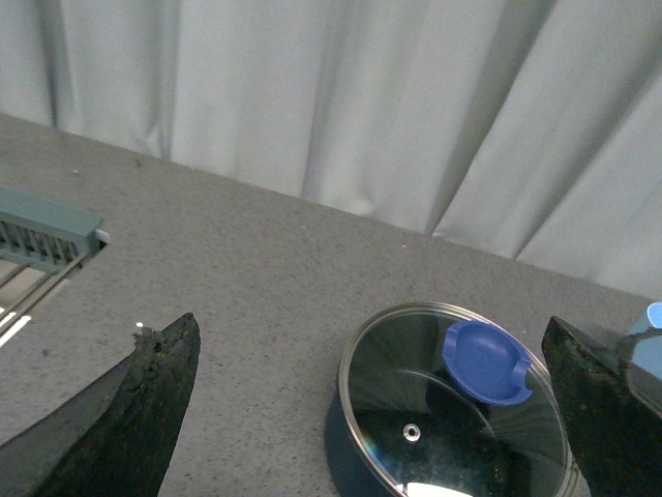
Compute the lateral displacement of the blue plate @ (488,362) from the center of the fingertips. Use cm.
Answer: right 9.3 cm
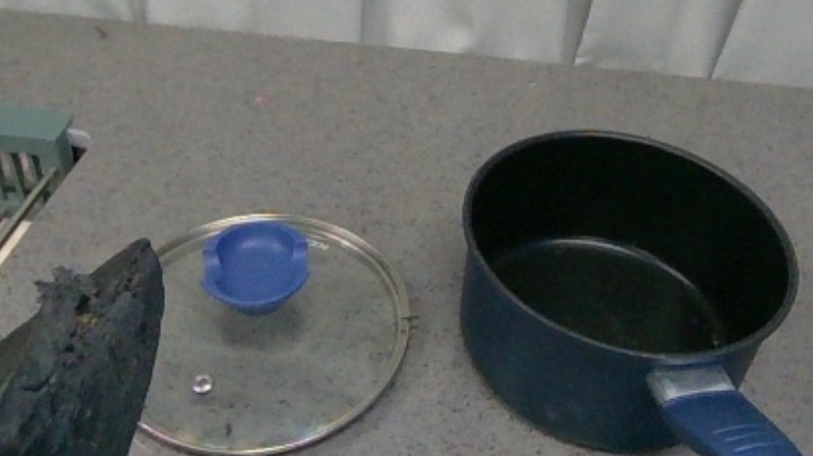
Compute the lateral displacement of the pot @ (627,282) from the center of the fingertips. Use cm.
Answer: right 12.3 cm
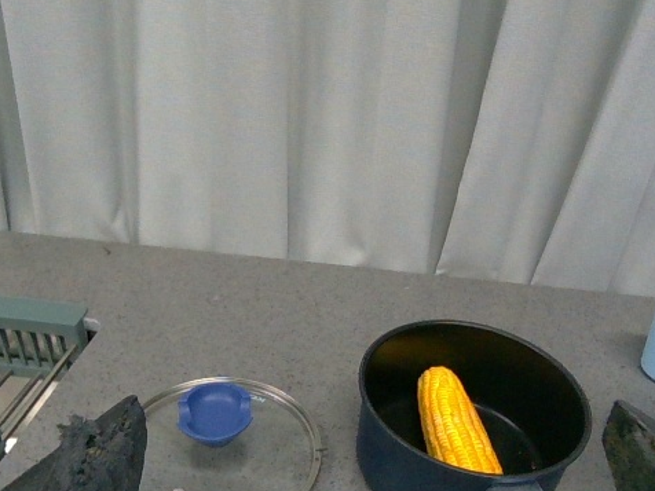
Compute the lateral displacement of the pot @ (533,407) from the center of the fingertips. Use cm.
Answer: right 17.2 cm
